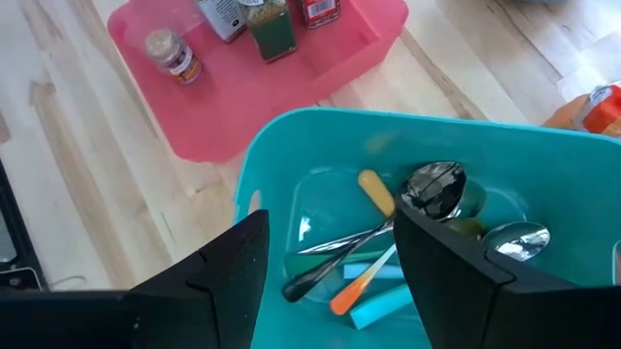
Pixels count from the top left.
Input: my fingertips and the teal basket located at column 291, row 145: how far apart?
Output: 0.16 meters
